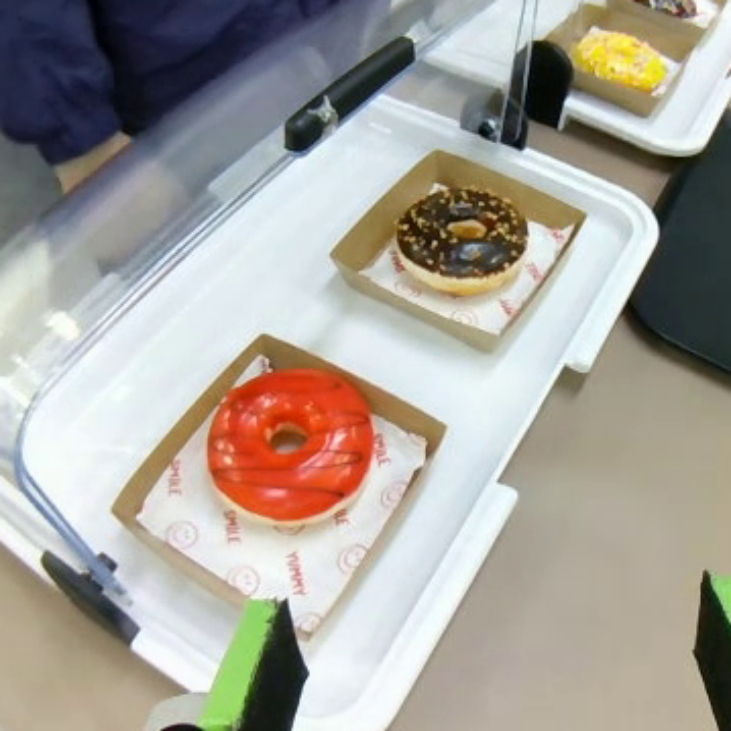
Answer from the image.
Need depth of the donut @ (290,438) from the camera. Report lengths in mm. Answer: approx. 399 millimeters
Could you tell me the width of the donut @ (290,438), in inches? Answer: approx. 3.5 inches
